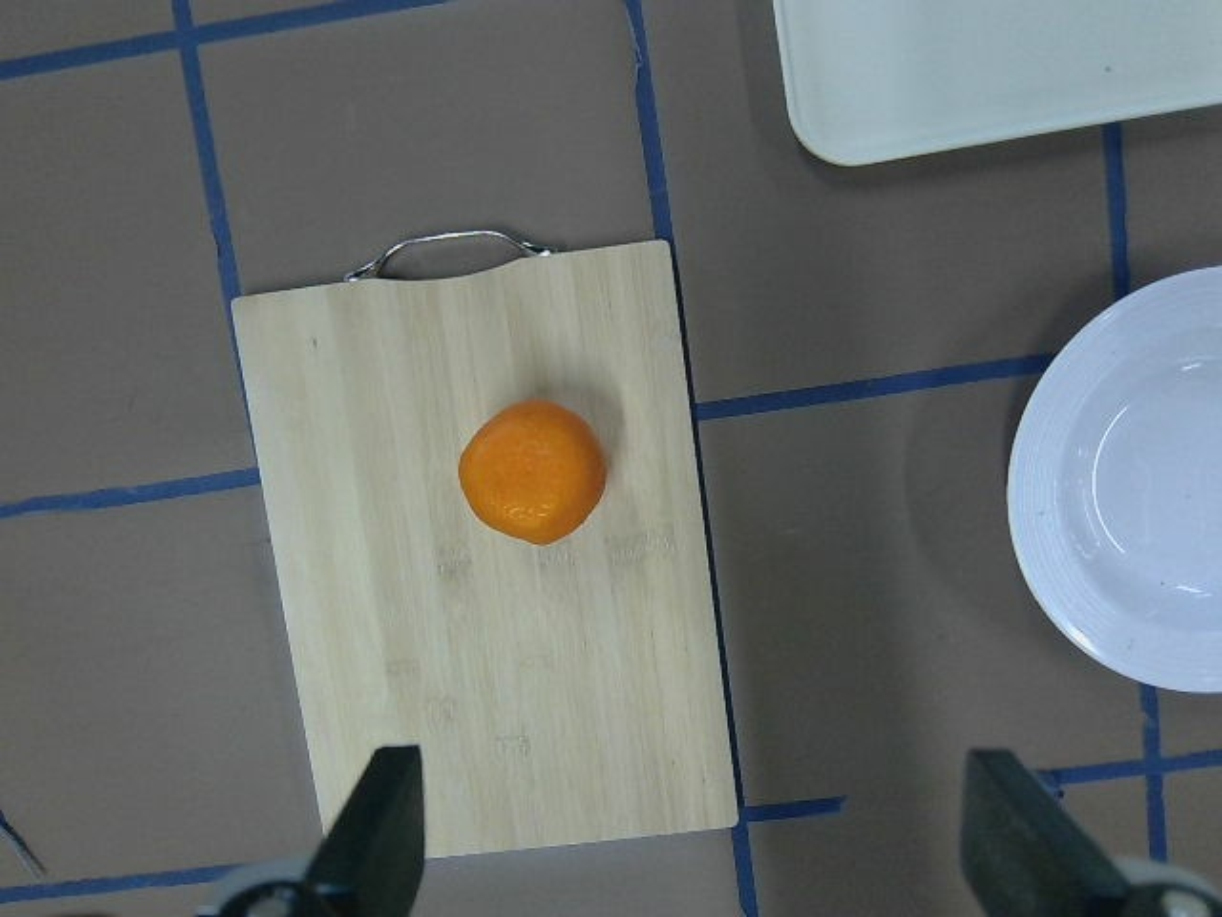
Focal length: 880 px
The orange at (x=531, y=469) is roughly 71 millimeters across.
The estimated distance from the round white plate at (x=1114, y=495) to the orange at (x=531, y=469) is 321 millimeters.
